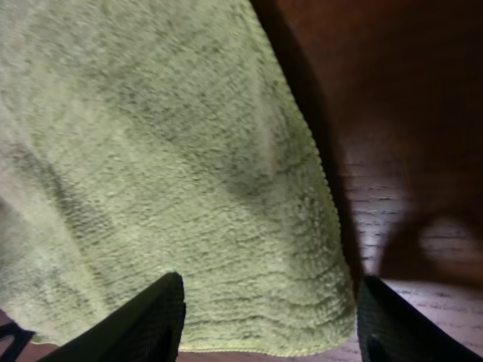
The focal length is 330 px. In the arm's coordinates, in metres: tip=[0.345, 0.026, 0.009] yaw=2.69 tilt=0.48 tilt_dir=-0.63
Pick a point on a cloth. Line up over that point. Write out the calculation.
Cloth: pixel (137, 174)
Going straight down, the gripper lands at: (283, 281)
Gap right in the image: about -0.067 m
Gap up in the image: about 0.023 m
Image right, in the arm's axes = (cos(yaw), sin(yaw)) = (cos(2.69), sin(2.69)) = (-0.900, 0.436)
Image up, in the arm's axes = (-sin(yaw), cos(yaw)) = (-0.436, -0.900)
Move = gap right * image right + gap up * image up = -0.067 * (-0.900, 0.436) + 0.023 * (-0.436, -0.900) = (0.050, -0.050) m
Goal = tip + move = (0.345, 0.026) + (0.050, -0.050) = (0.395, -0.024) m
Distance to move = sqrt(0.050^2 + (-0.050)^2) = 0.071 m
Lined up before the move (within 0.02 m)? 0.071 >= 0.02, so no
